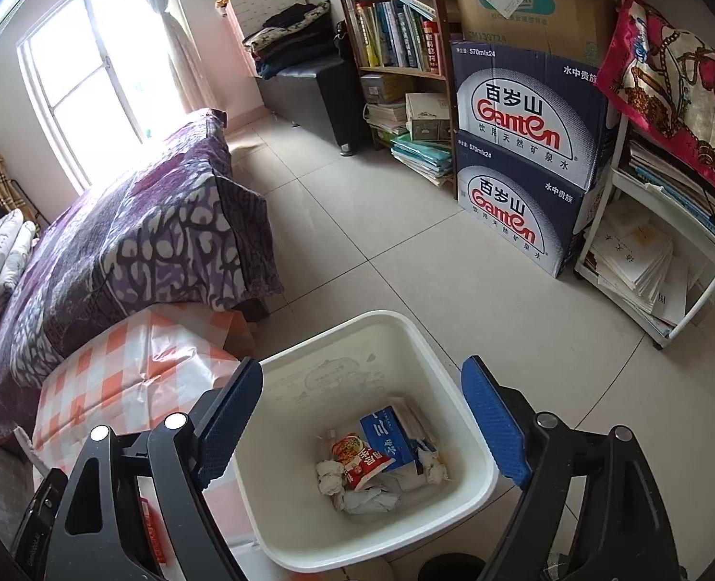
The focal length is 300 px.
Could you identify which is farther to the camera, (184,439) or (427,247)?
(427,247)

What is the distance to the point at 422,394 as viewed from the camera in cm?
36.4

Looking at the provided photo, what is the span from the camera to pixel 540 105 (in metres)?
0.377

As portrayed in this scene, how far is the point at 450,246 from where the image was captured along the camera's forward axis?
2.302 ft

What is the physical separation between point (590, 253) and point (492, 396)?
2.067 feet

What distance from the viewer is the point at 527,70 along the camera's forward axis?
0.348 metres

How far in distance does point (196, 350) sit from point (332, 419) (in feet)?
0.755

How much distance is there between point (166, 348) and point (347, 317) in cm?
38.3

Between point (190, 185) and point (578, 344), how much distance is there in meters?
0.815

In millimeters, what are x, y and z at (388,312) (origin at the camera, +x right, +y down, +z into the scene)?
(32, 23, 306)

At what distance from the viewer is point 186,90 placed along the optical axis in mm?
1525

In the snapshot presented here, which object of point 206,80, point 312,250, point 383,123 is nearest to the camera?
point 312,250

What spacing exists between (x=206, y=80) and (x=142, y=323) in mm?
2117

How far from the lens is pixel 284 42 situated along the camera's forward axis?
1.144 meters

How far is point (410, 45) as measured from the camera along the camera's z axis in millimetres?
620

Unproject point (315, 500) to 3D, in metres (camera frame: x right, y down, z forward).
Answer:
(-0.061, 0.297, 0.340)

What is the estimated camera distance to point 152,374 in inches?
12.87

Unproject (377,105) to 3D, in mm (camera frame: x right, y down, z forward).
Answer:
(66, -644, 889)

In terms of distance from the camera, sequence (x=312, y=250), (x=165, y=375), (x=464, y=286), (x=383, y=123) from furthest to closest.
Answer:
1. (x=383, y=123)
2. (x=312, y=250)
3. (x=464, y=286)
4. (x=165, y=375)

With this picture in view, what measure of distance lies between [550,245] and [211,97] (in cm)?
232.0

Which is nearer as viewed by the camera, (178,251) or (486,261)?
(178,251)

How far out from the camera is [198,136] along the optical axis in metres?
0.739
